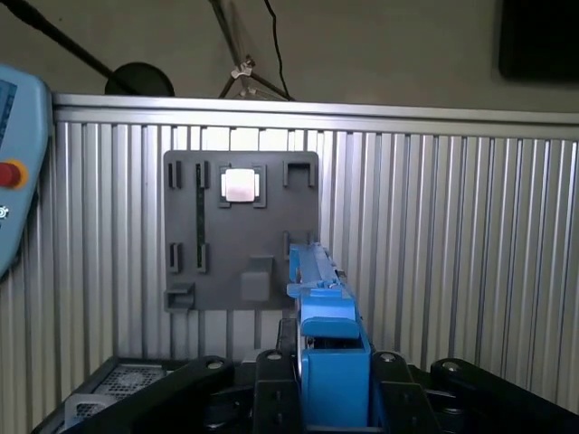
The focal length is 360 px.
Ranking the spot at pixel x=283, y=407 and the spot at pixel x=207, y=140 by distance from the camera, which comes out farther?
=> spot at pixel x=207, y=140
Give an estimate of the distance between the spot at pixel x=33, y=96 and the spot at pixel x=179, y=127. Use metres. A rough figure will do. Leave out the unit.
=> 0.18
Is it the case that the spot at pixel x=33, y=96 is closer to the camera than the spot at pixel x=100, y=87?
=> Yes.
Give the depth of the spot at pixel x=354, y=251 relative to the camera. Use metres. A rough figure will do. Leave out the unit.
=> 0.50
